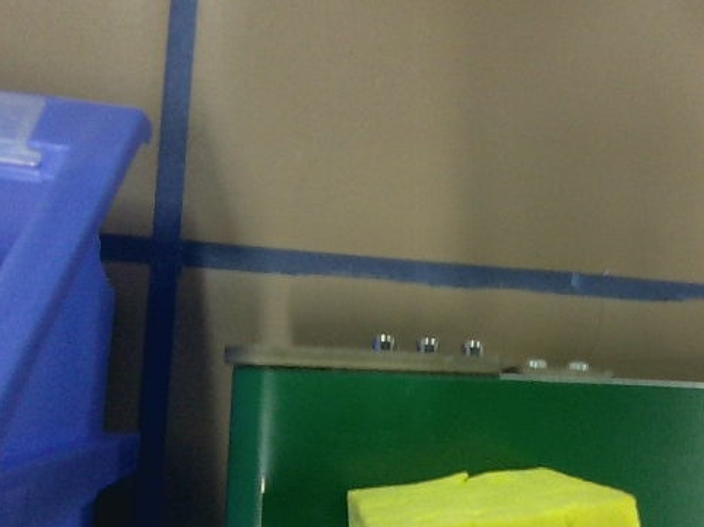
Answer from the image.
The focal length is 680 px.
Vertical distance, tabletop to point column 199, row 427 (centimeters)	0.0
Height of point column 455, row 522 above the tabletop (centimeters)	12.4
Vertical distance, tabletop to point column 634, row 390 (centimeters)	6.8
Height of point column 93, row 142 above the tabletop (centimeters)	6.1
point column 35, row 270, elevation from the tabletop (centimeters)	10.4
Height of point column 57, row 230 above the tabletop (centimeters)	9.3
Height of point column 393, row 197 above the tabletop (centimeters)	0.0
